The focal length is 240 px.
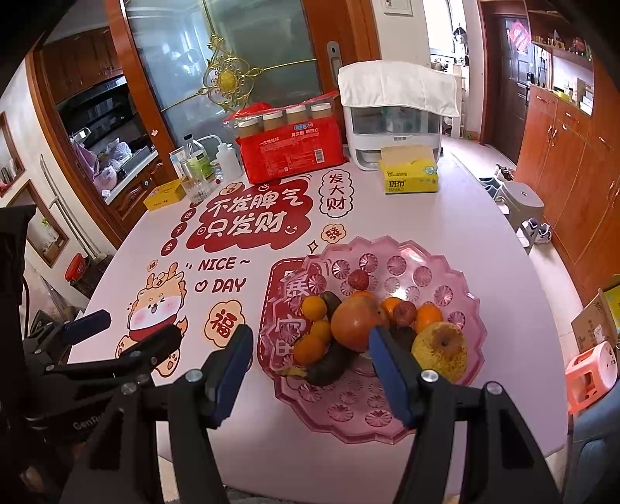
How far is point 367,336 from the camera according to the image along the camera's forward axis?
24.6 centimetres

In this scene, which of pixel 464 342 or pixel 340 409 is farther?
pixel 340 409

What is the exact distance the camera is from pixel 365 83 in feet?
1.319

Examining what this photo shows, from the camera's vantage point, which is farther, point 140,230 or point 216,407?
point 140,230

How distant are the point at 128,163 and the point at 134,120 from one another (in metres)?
0.897

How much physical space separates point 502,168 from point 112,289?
2831 millimetres

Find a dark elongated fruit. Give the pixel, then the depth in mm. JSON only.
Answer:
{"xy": [329, 366], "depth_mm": 255}

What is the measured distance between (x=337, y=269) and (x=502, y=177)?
227.9cm

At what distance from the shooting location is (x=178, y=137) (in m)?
0.710

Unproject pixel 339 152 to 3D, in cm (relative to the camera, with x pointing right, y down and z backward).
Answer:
(8.2, -32.6, -61.4)

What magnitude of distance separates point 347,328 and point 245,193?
0.522 m

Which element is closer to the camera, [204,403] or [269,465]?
[204,403]

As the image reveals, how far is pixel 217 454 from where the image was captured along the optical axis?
0.233 m

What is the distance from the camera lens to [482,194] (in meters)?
0.463

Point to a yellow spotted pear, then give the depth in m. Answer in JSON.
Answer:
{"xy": [441, 348], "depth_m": 0.194}

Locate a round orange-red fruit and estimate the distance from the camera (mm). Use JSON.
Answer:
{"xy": [359, 323], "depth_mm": 249}

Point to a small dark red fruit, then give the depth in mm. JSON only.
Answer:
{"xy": [404, 310], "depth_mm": 270}

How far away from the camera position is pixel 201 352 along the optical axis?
0.345m

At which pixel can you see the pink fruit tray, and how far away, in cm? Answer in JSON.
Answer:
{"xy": [461, 278], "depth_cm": 26.7}

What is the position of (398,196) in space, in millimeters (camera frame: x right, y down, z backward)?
(203, -162, -502)

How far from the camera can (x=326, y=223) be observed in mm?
484

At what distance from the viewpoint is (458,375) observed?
0.182 m
